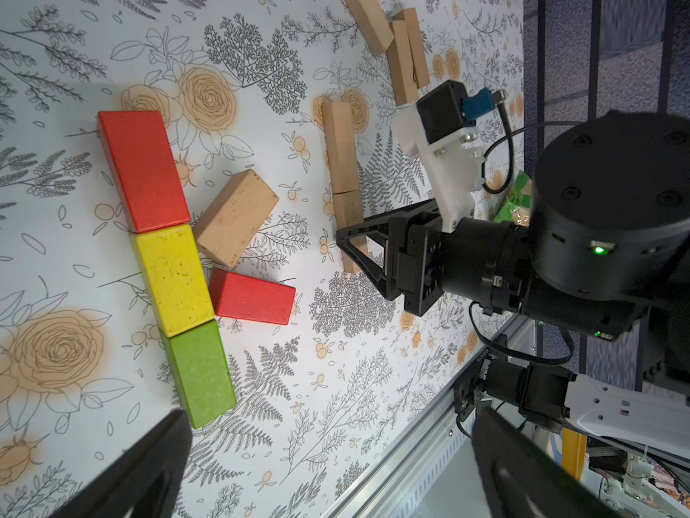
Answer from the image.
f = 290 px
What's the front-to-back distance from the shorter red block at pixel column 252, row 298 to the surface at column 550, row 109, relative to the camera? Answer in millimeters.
Estimated 444 mm.

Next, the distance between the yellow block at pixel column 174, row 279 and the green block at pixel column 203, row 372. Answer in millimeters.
The distance is about 60 mm.

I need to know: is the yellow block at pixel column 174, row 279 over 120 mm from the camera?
yes

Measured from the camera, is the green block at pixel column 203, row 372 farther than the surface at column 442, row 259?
no

